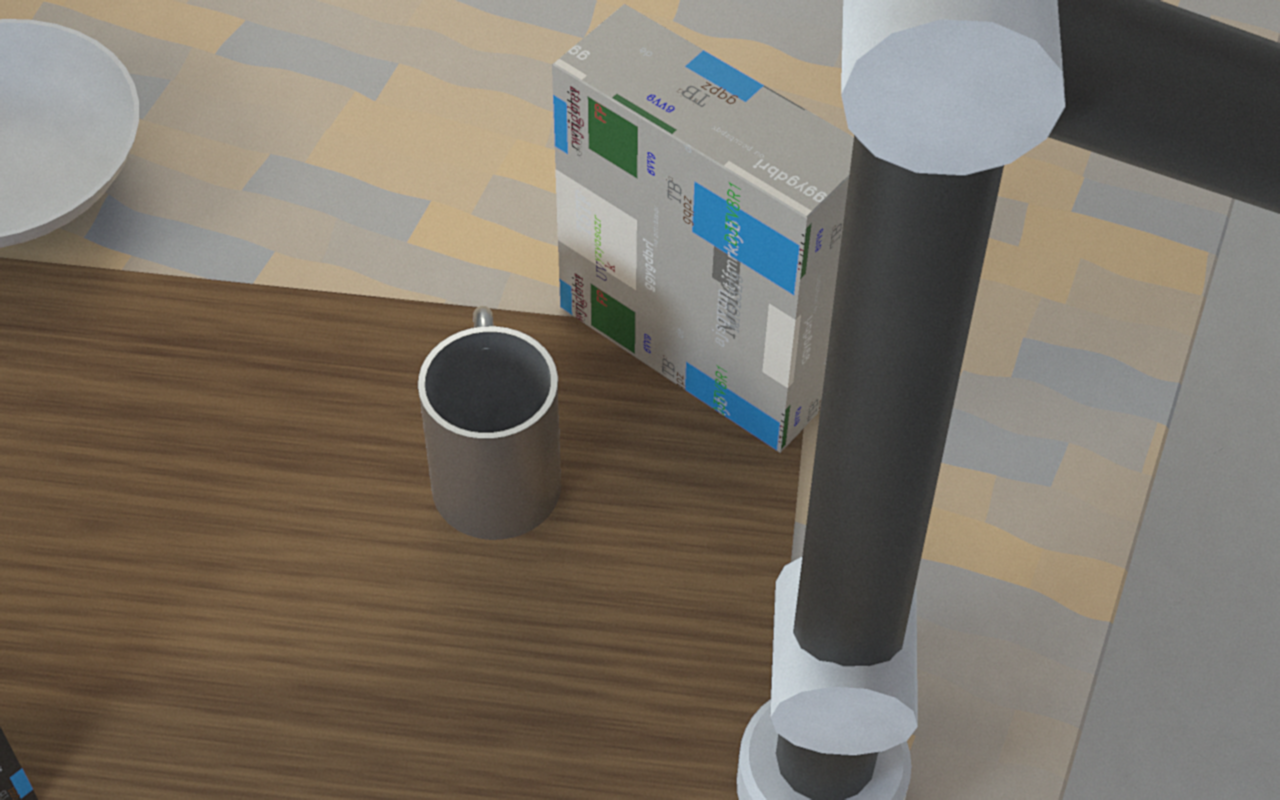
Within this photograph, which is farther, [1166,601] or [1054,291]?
[1166,601]

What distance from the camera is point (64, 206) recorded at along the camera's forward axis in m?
1.21

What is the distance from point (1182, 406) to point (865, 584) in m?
1.22

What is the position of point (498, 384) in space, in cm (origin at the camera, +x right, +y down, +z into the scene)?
(-7.3, -0.8, 108.5)

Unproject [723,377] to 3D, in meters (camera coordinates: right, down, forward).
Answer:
(0.044, -0.012, 1.106)

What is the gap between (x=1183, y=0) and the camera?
1.33 metres

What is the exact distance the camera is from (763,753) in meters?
0.98

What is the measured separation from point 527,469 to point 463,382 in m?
0.07

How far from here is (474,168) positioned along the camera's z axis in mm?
1238

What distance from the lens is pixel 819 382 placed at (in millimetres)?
1107

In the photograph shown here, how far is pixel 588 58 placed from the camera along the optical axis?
1022 mm

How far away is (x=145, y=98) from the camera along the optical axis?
49.96 inches

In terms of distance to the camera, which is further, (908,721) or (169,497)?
(169,497)

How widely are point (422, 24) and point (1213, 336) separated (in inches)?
38.98

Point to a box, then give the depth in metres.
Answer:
[699, 220], 1.024 metres

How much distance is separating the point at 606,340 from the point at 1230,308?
104.4 centimetres

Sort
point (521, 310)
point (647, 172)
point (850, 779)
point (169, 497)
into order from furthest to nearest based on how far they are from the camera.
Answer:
point (521, 310), point (169, 497), point (647, 172), point (850, 779)

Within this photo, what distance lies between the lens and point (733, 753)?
101.5 cm
